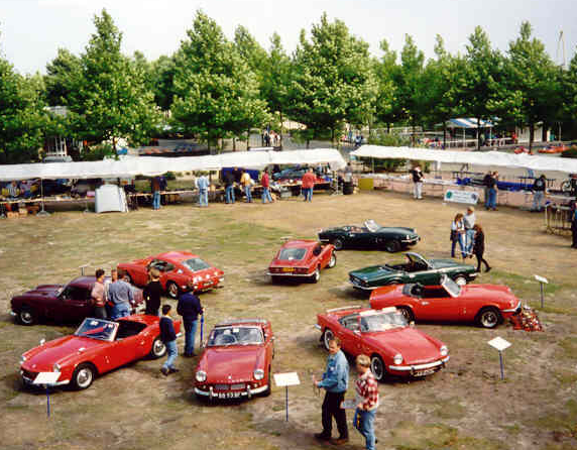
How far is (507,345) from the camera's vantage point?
11.0m

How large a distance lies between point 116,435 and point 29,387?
3265 millimetres

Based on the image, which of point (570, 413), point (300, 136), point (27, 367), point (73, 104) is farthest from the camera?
point (300, 136)

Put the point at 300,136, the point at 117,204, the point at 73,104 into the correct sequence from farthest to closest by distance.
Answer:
the point at 300,136, the point at 73,104, the point at 117,204

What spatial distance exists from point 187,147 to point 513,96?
34.3m

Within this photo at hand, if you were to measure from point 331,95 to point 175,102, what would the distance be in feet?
42.1

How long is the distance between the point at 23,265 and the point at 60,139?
1356 inches

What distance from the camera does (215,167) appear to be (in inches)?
1436

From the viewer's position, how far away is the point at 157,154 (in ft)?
193

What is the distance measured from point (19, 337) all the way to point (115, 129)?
2901 centimetres

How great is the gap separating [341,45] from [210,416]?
41.1 metres

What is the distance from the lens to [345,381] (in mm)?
8723

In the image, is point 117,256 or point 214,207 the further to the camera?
point 214,207

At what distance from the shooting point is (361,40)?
49.2 meters

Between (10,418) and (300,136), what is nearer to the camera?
(10,418)

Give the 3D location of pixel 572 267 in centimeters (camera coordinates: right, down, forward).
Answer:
(1002, 151, 1943)

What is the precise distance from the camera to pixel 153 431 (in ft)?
31.8

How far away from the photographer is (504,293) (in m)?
14.5

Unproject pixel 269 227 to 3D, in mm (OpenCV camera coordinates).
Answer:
(-946, 127, 27678)

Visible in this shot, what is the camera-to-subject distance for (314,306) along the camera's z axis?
16.3 meters

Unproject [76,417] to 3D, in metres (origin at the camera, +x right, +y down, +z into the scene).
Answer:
(-4.06, 3.67, 10.39)

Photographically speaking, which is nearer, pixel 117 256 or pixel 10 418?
pixel 10 418

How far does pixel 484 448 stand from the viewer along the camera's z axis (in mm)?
8744
